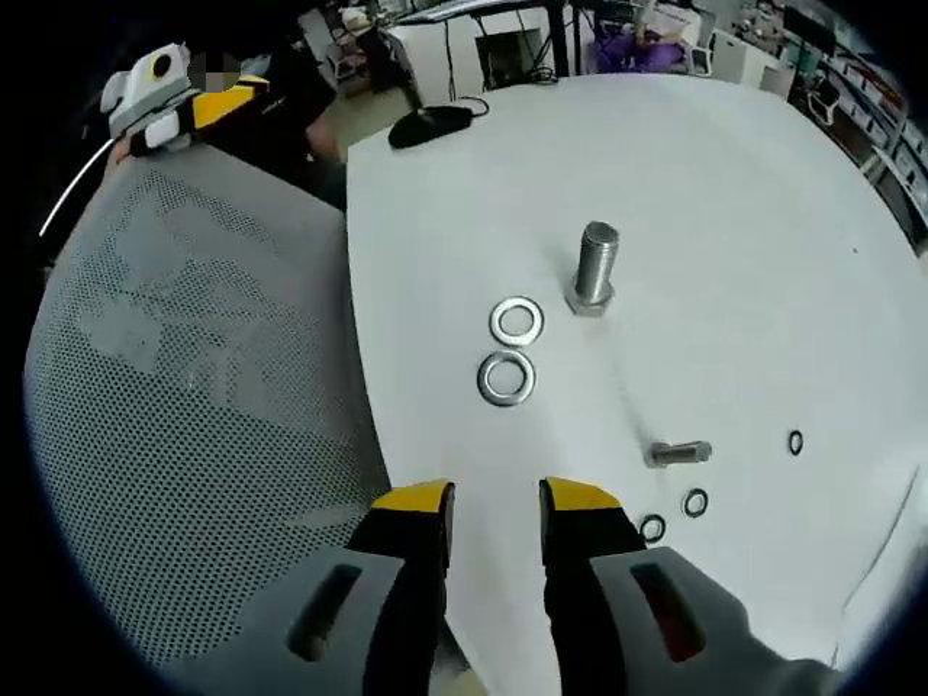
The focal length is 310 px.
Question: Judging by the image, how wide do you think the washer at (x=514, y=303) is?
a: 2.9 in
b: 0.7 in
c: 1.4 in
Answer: c: 1.4 in

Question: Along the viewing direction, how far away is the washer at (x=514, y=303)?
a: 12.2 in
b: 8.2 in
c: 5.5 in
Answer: b: 8.2 in

